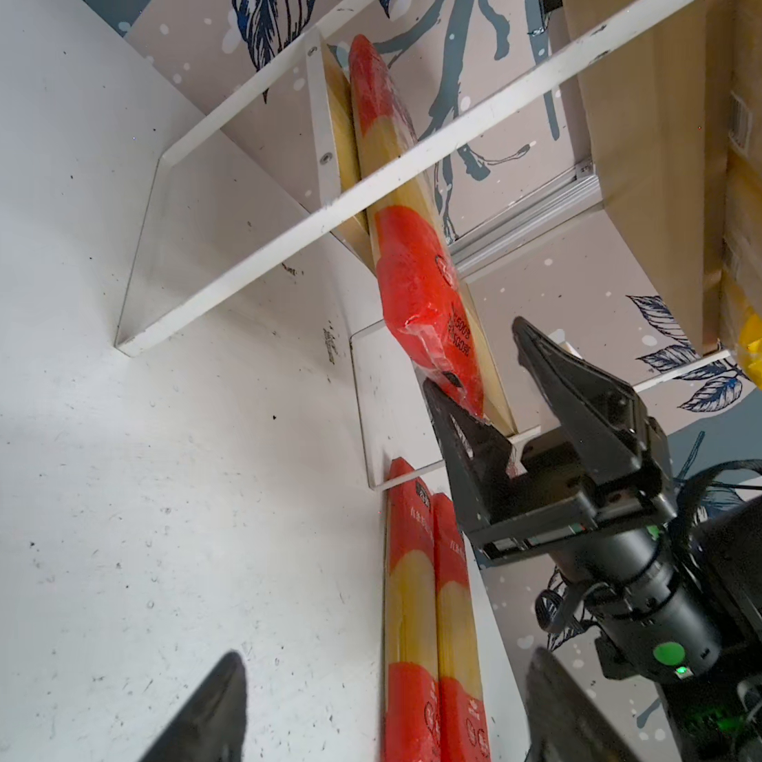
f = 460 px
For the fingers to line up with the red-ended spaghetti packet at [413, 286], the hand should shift 16 mm right.
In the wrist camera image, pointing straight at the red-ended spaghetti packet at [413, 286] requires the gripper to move up.
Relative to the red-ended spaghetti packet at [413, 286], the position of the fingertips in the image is lower.
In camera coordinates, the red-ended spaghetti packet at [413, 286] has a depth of 211 mm.
